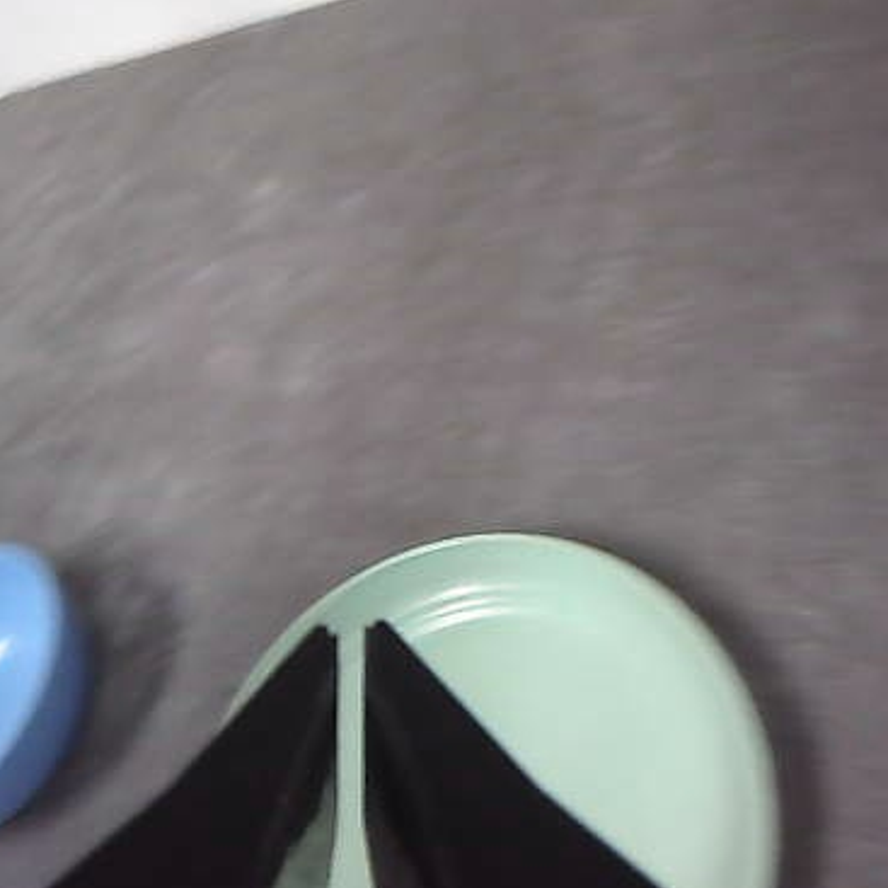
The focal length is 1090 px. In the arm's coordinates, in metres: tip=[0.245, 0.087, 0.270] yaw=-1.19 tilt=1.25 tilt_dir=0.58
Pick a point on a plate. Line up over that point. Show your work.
Plate: at (596, 717)
Where the gripper would land: below the image
Error right in the image ≈ -0.040 m
Error up in the image ≈ 0.128 m
Image right, in the arm's axes = (cos(yaw), sin(yaw)) = (cos(-1.19), sin(-1.19)) = (0.372, -0.928)
Image up, in the arm's axes = (-sin(yaw), cos(yaw)) = (0.928, 0.372)
Move = error right * image right + error up * image up = -0.040 * (0.372, -0.928) + 0.128 * (0.928, 0.372) = (0.104, 0.085) m
Target = tip + move = (0.245, 0.087) + (0.104, 0.085) = (0.349, 0.172) m
Length of the move = sqrt(0.104^2 + 0.085^2) = 0.134 m
Lined up already (within 0.02 m)? 0.134 >= 0.02, so no
